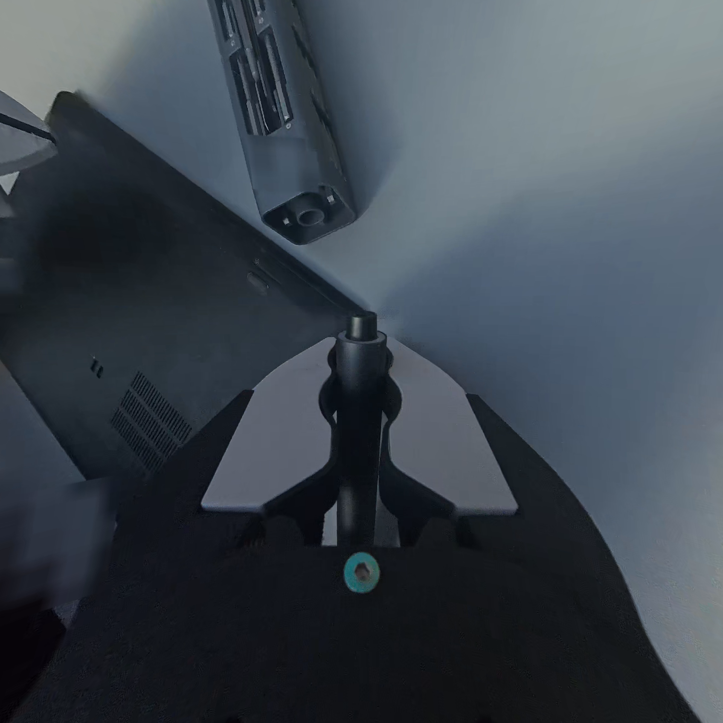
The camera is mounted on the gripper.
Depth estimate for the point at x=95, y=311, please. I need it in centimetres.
roughly 21.7 centimetres
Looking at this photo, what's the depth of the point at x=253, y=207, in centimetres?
roughly 18.9 centimetres
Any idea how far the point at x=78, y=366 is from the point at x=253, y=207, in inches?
roughly 6.8 inches
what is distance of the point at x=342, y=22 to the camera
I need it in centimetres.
roughly 16.9 centimetres
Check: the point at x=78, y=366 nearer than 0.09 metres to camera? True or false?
false
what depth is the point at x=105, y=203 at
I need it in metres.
roughly 0.216 metres
